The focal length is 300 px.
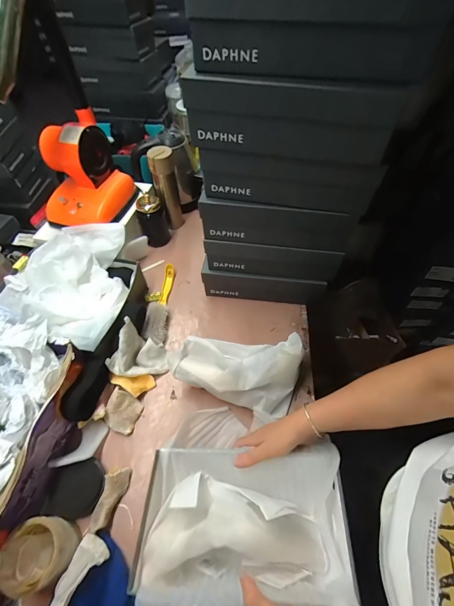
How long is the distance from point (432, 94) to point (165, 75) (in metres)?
0.933

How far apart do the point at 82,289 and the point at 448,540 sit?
0.701 metres

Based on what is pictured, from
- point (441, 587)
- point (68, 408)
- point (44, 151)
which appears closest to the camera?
point (441, 587)

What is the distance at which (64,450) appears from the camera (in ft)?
1.804

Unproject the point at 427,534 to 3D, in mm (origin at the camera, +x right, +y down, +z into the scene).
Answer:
(186, 215, 274)

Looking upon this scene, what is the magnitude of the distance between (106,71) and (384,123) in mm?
1099

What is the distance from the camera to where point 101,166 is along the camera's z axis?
0.746 meters

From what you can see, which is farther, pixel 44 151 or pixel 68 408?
pixel 44 151

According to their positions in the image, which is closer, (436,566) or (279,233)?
(436,566)

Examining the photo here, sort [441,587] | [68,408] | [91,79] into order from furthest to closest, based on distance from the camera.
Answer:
[91,79], [68,408], [441,587]

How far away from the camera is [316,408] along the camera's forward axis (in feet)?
1.460

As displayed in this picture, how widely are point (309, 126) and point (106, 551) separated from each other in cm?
70.7

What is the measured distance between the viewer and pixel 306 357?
667 millimetres

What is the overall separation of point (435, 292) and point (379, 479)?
0.643 m

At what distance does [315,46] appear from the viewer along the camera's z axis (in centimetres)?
37.8

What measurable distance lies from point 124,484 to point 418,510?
0.461 m

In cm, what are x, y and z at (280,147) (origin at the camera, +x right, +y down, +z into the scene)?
(8.0, -23.3, 44.3)

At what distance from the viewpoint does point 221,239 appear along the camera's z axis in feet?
2.052

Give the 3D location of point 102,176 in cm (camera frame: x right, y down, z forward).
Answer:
(-31.4, -31.9, 74.9)

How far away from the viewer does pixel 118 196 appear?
784 millimetres

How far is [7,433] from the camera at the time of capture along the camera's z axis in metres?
0.455

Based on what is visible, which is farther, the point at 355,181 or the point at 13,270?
the point at 13,270

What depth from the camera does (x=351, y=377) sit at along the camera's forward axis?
3.553 feet
